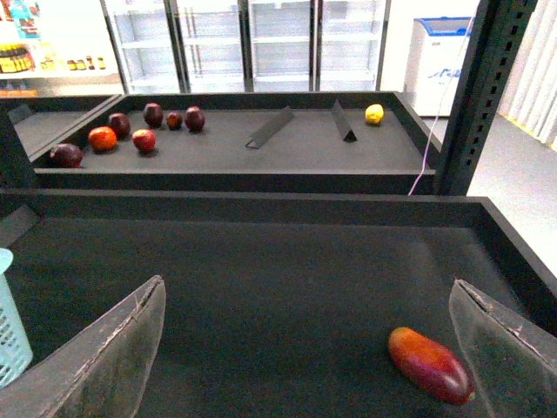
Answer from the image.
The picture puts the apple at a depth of 115.3 centimeters.
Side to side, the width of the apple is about 7.4 centimeters.
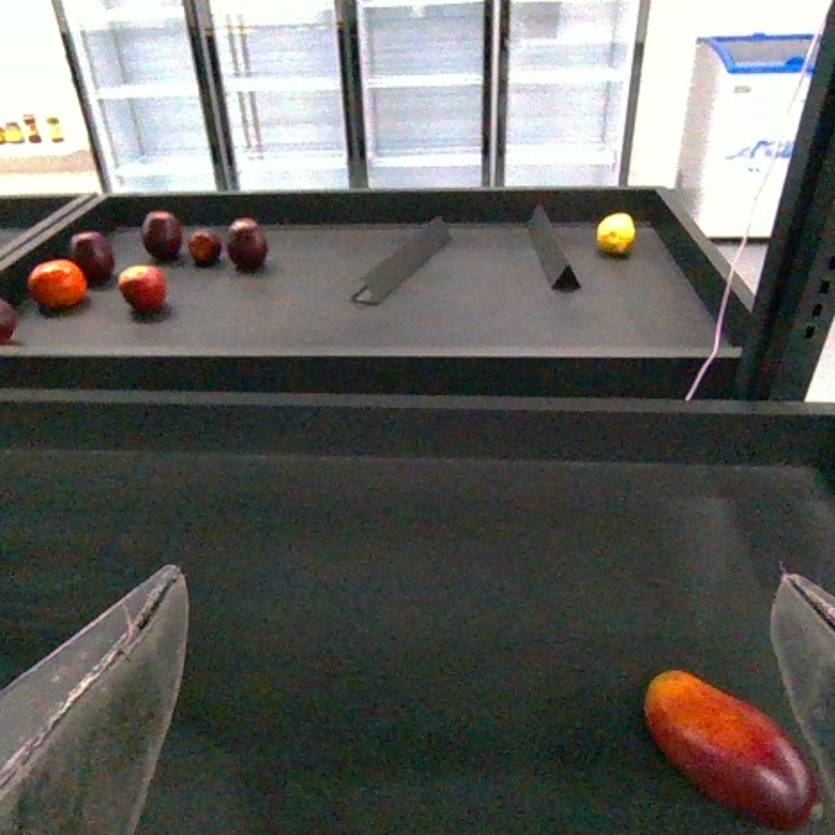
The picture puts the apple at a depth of 115.4 centimeters.
